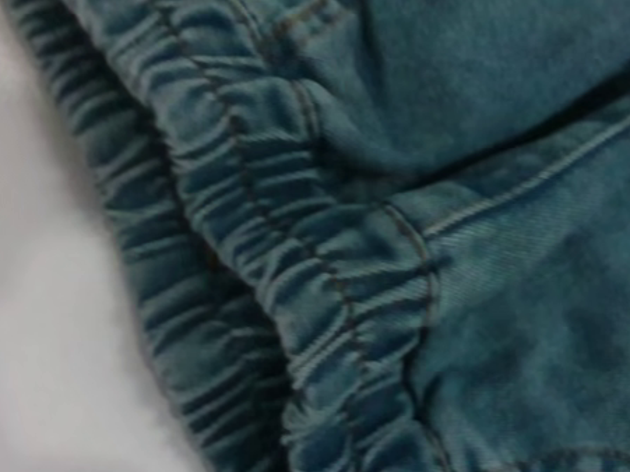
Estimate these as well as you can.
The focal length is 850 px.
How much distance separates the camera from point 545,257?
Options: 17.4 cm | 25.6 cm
25.6 cm
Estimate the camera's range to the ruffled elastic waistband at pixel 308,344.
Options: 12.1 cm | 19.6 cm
19.6 cm
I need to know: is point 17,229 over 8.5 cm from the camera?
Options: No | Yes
Yes
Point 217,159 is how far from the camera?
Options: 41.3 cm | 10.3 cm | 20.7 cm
20.7 cm
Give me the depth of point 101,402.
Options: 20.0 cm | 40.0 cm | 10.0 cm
20.0 cm
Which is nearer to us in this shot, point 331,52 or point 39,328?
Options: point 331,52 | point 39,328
point 39,328
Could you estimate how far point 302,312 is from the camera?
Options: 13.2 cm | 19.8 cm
19.8 cm
